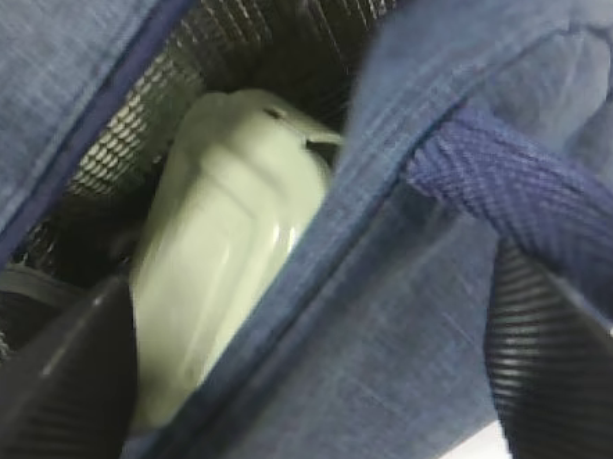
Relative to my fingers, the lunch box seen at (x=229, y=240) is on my left.
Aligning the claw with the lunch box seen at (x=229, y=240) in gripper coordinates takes 0.023 m to the left and 0.024 m down.
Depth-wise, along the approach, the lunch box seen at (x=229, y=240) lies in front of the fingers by 0.068 m.
